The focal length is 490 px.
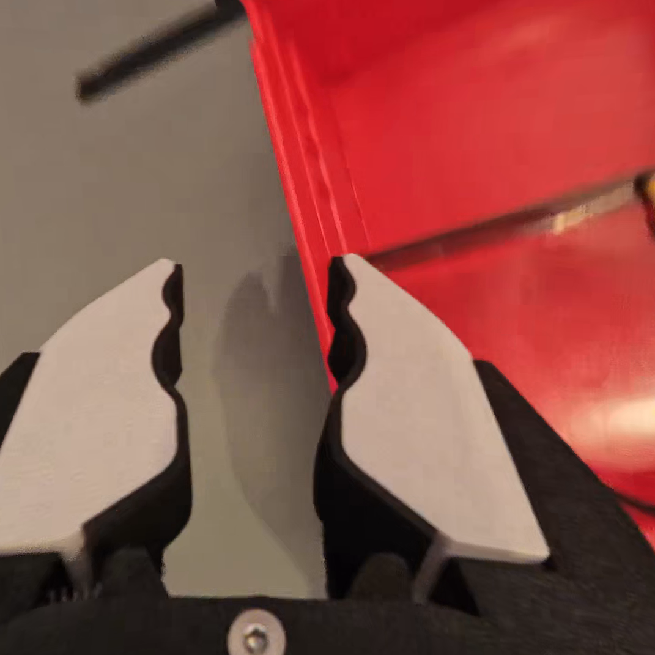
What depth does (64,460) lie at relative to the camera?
0.224ft

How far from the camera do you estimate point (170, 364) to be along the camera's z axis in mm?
95

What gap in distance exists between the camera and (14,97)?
393 millimetres

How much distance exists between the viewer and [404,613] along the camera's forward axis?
2.19 inches

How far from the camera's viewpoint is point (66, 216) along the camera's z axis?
1.233ft

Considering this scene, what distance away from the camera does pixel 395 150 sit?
303 mm
